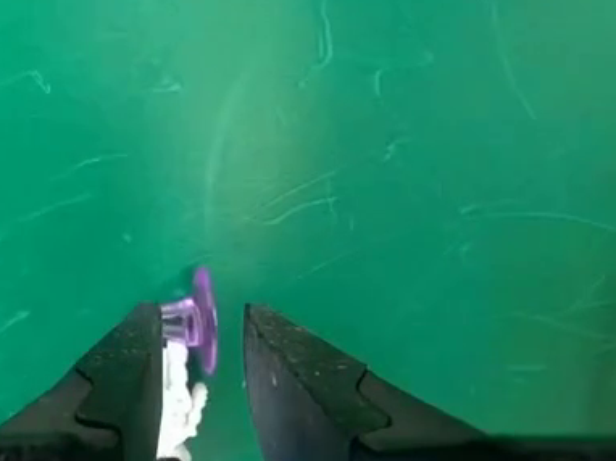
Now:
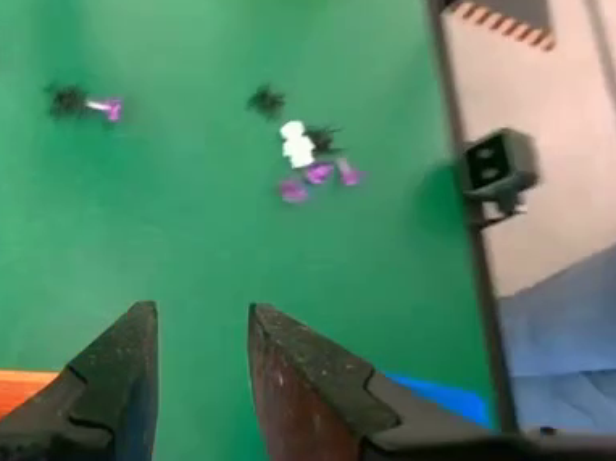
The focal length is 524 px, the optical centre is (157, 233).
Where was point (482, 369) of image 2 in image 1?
out of view
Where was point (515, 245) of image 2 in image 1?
out of view
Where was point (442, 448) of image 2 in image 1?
on the gripper
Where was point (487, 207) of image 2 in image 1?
out of view
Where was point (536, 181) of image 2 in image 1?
out of view
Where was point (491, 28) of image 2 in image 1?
out of view
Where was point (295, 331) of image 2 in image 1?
on the gripper
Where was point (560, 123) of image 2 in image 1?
out of view
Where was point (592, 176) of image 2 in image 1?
out of view
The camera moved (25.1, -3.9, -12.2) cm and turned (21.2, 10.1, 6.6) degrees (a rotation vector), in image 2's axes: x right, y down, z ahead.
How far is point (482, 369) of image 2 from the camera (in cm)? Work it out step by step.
In image 1: out of view, so can't triangulate
Estimated depth ~ 38.6 cm
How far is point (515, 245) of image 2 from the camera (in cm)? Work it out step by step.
In image 1: out of view, so can't triangulate
Estimated depth ~ 156.9 cm
